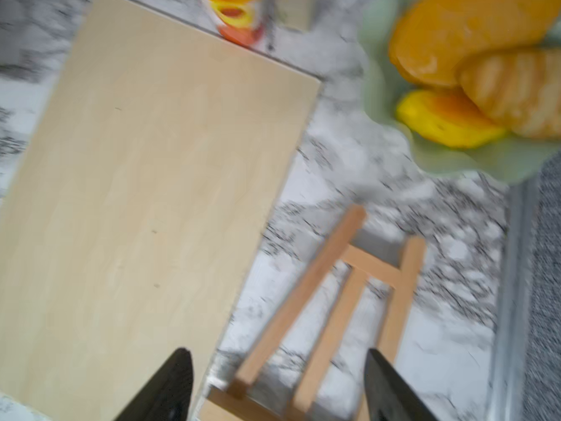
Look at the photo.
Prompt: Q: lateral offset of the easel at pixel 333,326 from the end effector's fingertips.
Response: Right by 58 mm.

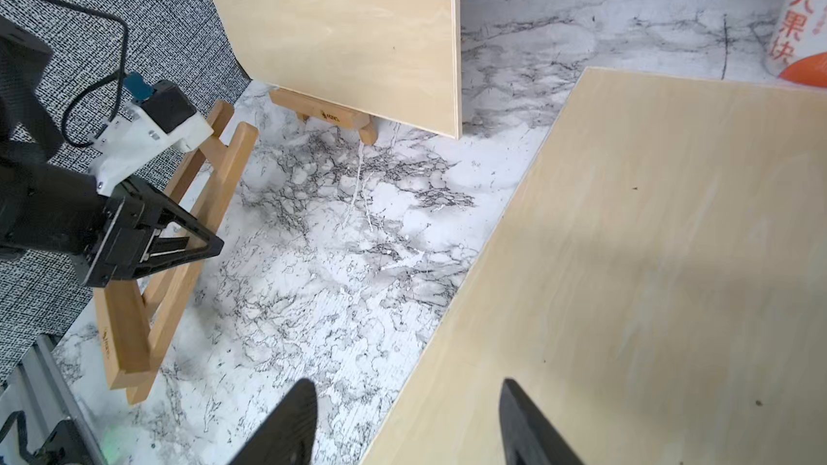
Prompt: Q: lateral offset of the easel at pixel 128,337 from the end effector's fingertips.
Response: Left by 253 mm.

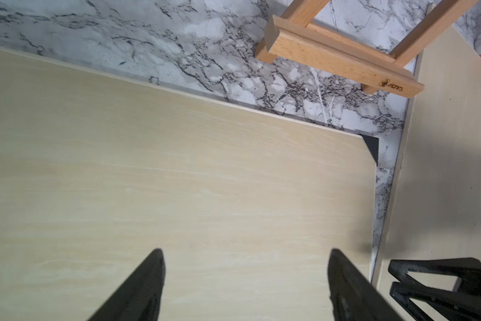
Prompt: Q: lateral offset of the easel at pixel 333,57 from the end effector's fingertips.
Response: Right by 81 mm.

